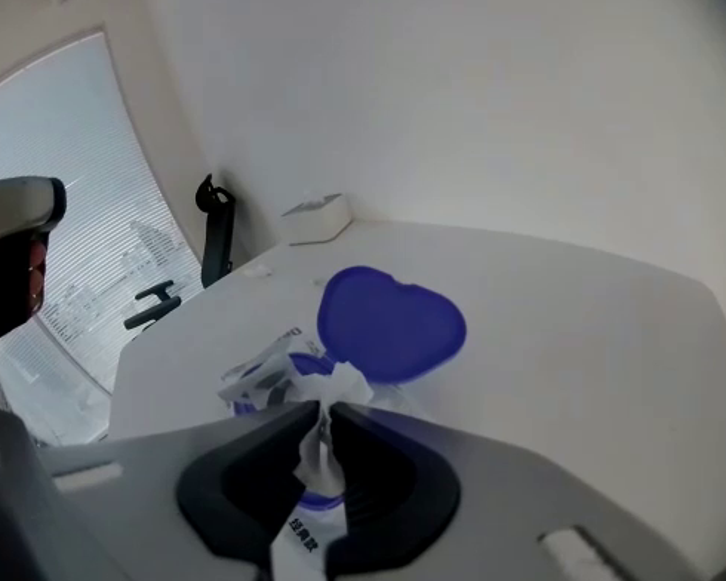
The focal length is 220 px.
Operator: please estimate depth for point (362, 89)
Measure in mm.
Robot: About 314 millimetres.
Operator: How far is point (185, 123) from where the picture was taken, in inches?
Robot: About 32.8 inches.
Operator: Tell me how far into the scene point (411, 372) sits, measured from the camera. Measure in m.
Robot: About 0.127 metres.
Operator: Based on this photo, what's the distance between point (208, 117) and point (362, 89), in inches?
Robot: About 32.6 inches.
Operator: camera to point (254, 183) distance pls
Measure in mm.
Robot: About 734 millimetres.
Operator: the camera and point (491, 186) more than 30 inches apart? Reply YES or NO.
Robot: NO.
